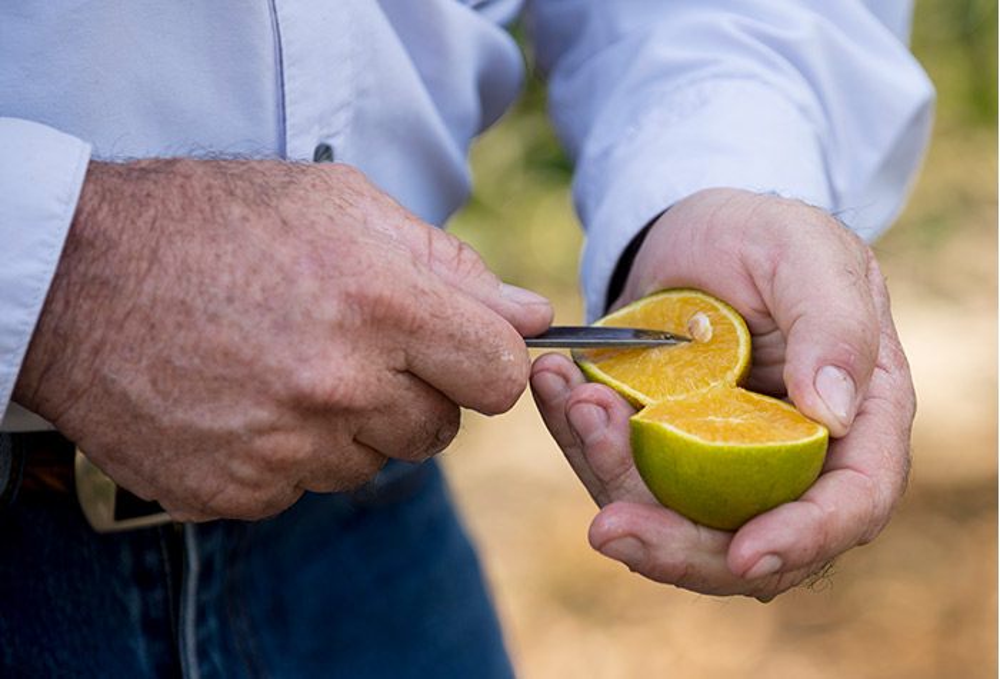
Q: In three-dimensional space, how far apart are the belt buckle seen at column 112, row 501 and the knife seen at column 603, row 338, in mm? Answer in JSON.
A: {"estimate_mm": 202}
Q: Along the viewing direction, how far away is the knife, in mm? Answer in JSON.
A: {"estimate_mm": 710}
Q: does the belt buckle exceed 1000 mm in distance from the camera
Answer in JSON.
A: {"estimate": false}
